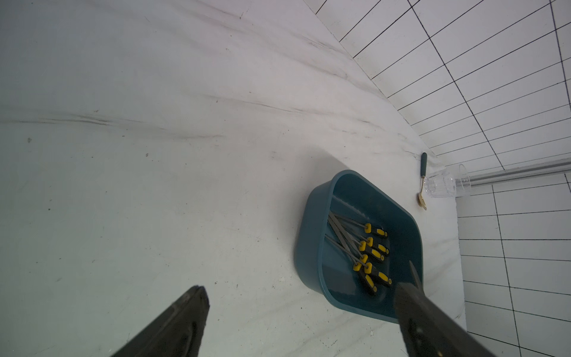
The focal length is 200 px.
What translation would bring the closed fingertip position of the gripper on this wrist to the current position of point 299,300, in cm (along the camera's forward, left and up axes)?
(17.4, -0.8, -10.2)

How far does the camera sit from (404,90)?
543 millimetres

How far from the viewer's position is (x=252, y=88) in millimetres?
290

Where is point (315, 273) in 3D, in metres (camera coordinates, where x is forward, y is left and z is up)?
(0.220, -0.024, -0.097)

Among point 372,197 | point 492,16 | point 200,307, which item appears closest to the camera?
point 200,307

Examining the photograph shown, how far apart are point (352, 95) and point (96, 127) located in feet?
1.440

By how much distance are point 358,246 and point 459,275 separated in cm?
52.3

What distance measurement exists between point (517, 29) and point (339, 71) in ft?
1.119

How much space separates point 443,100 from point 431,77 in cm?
8.3

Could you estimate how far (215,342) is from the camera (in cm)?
20.1

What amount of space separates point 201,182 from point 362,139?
346 mm

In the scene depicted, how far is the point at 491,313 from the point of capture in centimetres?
60.3

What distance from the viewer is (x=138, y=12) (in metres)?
0.217

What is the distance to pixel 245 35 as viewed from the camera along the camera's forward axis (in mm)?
301

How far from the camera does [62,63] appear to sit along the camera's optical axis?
0.173 metres

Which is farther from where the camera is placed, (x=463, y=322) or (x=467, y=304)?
(x=467, y=304)

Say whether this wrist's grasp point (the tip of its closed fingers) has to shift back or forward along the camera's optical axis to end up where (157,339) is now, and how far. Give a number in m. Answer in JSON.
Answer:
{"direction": "back", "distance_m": 0.036}

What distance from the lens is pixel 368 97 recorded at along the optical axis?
49.9cm

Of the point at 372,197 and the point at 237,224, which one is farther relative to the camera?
the point at 372,197

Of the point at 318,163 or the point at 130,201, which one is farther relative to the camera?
the point at 318,163

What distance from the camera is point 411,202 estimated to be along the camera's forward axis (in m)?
0.531

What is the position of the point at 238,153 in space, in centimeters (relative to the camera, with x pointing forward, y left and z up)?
(25.6, 7.1, 3.1)

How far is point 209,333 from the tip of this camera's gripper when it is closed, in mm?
164

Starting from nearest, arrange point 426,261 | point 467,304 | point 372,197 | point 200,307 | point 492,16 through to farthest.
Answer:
point 200,307
point 372,197
point 492,16
point 426,261
point 467,304

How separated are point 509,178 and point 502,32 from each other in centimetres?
50.5

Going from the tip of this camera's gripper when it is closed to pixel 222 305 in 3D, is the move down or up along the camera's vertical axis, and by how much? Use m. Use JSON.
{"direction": "down", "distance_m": 0.075}

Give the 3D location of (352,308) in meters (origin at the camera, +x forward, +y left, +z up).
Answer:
(0.233, -0.068, -0.141)
